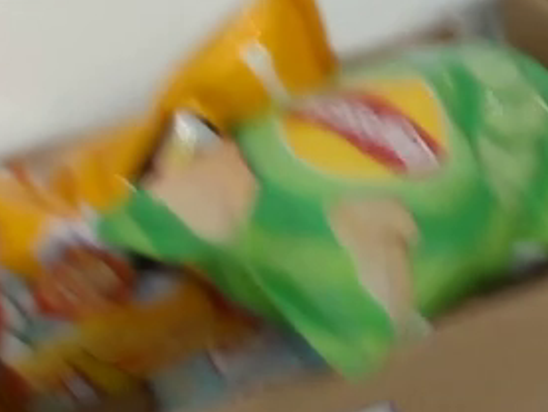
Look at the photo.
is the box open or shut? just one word open
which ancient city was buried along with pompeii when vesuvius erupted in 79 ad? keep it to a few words herculaneum
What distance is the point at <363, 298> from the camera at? Somewhere near 40.1 centimeters.
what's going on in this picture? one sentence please a blurry close-up of shiny, colourful packets, mostly green and orange, piled in a cardboard box.
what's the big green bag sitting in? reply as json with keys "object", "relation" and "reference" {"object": "green bag", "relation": "in", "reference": "cardboard box"}
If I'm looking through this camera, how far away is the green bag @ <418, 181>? It's about 44.5 centimeters away.
